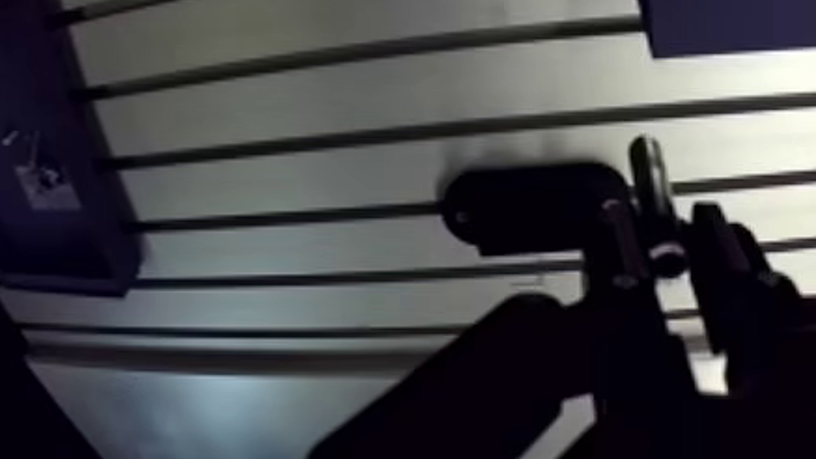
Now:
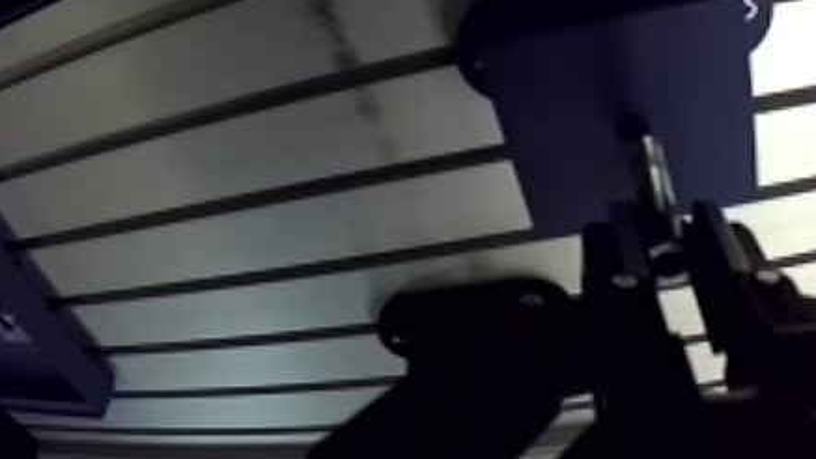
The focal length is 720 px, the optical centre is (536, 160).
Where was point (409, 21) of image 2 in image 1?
out of view
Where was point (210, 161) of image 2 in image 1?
[324, 8]
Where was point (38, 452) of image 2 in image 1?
[27, 356]
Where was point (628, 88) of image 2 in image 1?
out of view
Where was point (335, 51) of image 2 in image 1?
out of view
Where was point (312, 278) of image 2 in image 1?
[389, 146]
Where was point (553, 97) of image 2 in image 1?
out of view
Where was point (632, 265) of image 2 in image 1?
on the gripper
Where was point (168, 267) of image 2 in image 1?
[243, 125]
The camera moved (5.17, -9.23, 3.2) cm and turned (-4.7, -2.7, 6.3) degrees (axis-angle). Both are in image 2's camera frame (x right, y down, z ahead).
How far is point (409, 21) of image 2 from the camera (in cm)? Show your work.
In image 1: out of view, so can't triangulate
Depth by eye: about 26.5 cm
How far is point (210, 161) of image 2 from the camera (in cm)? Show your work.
In image 1: (324, 8)
Lens distortion: too large to triangulate
Depth by eye: about 30.5 cm
